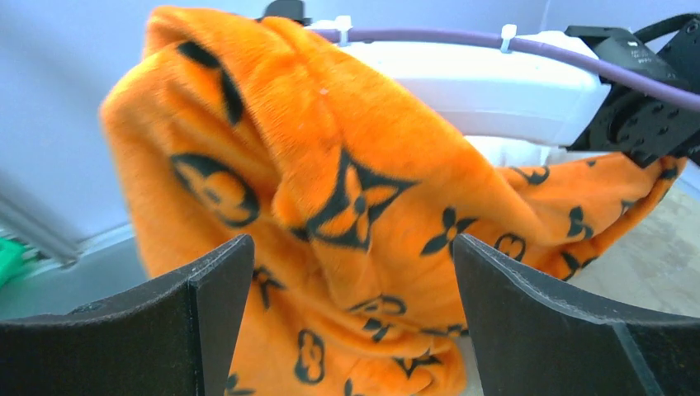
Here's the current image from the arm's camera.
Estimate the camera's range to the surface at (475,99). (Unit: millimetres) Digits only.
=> 217
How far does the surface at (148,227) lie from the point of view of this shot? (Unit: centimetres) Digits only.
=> 22.5
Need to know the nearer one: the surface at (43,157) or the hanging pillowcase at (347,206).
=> hanging pillowcase at (347,206)
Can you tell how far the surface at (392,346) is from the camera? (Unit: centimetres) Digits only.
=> 38.5
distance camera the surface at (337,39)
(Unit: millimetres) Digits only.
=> 206
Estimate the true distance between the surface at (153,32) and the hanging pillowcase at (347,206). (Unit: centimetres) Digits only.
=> 13.3
